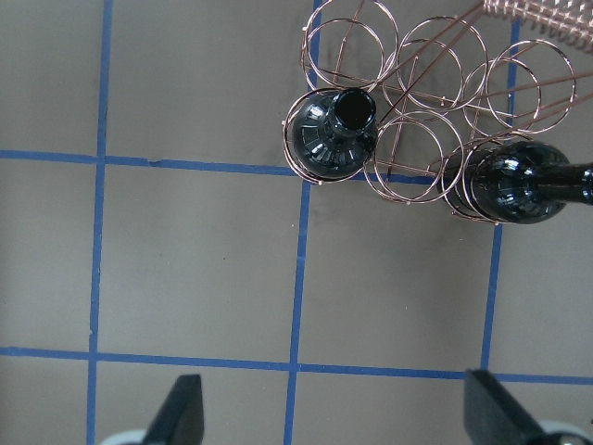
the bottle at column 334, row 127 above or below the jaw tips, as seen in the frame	above
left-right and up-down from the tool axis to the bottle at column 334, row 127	10 mm to the right / 107 mm up
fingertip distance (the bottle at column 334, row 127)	156 mm
